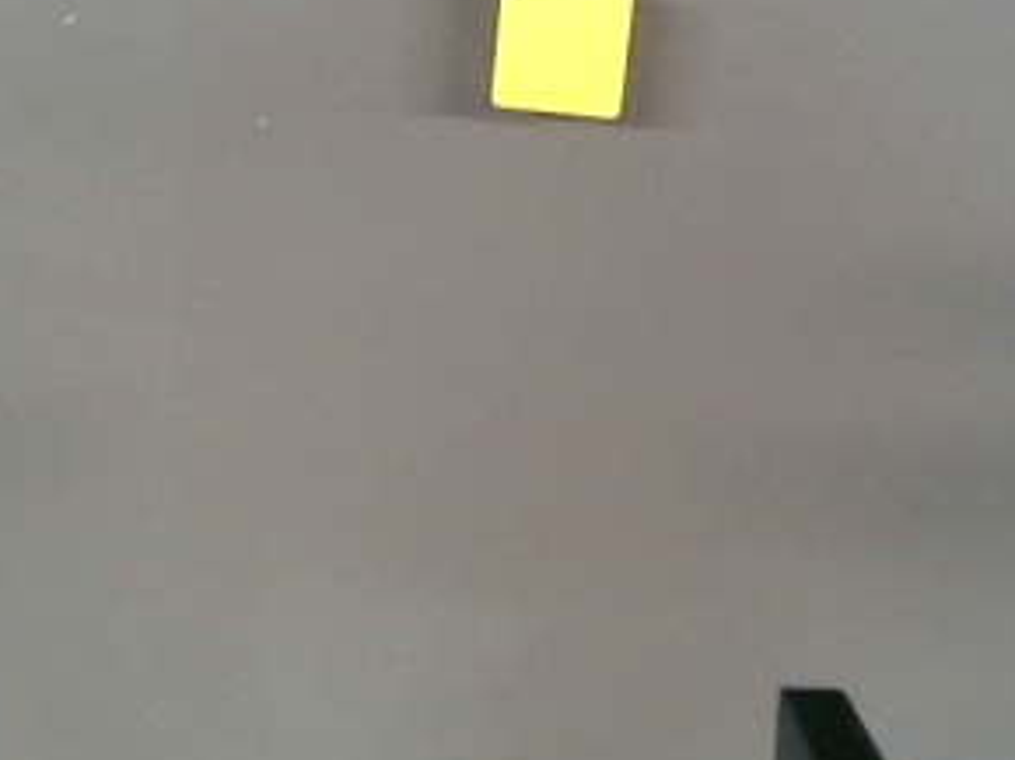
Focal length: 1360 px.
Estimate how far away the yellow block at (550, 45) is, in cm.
50.2
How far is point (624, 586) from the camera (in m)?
0.611
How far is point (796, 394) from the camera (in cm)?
58.7
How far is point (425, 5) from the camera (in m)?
0.557
